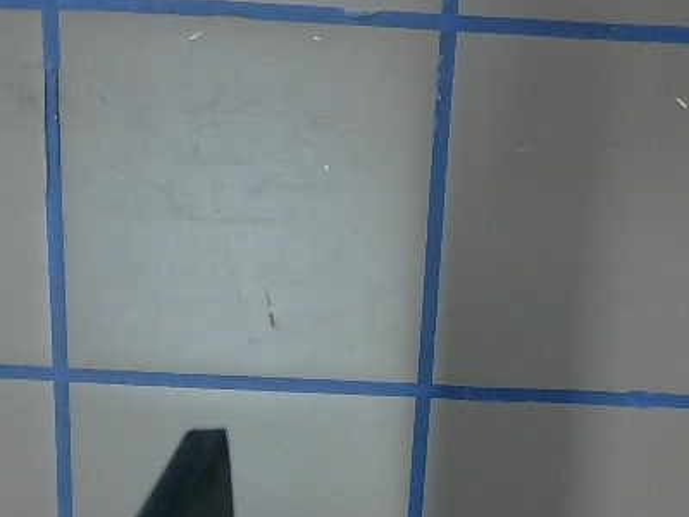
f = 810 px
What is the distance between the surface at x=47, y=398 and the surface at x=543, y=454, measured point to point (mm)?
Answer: ~335 millimetres
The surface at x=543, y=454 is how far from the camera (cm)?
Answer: Estimated at 54.2 centimetres.
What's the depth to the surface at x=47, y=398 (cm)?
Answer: The depth is 55.5 centimetres.
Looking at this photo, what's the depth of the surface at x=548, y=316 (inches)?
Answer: Somewhere near 20.5 inches.
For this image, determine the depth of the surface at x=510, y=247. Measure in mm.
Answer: Maybe 511 millimetres.
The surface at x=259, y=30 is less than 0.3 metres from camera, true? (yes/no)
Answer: no
